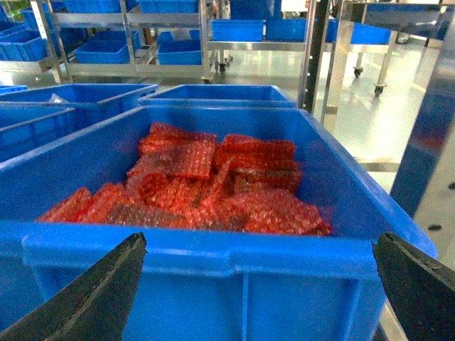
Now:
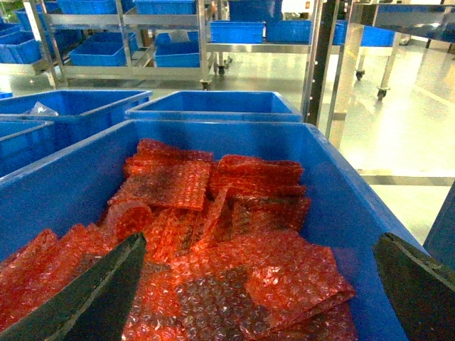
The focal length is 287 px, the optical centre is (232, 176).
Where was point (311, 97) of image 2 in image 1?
[306, 89]
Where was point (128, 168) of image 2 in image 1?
[142, 146]
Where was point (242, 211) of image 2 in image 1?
[243, 182]
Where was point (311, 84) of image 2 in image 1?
[306, 77]
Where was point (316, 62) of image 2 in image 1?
[311, 57]
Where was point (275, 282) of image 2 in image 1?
[268, 221]
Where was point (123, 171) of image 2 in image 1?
[138, 149]
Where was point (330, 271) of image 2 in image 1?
[312, 213]
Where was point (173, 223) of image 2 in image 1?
[184, 188]
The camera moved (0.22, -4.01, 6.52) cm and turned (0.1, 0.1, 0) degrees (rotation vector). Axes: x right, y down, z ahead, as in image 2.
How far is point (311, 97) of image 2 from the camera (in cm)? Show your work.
Same point in image 1: (306, 89)
Lens distortion: small
Without the rotation = (306, 89) rotated by (-0.1, -0.1, 0) degrees = (305, 90)
Disparity in y = 90 - 97 = -7 px, too small to triangulate
Depth: about 77.8 cm
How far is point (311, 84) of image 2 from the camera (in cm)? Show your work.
Same point in image 1: (306, 77)
Lens distortion: small
Without the rotation = (306, 77) rotated by (-0.1, -0.1, 0) degrees = (305, 78)
Disparity in x = 305 - 311 = -6 px, too small to triangulate
Depth: about 76.1 cm
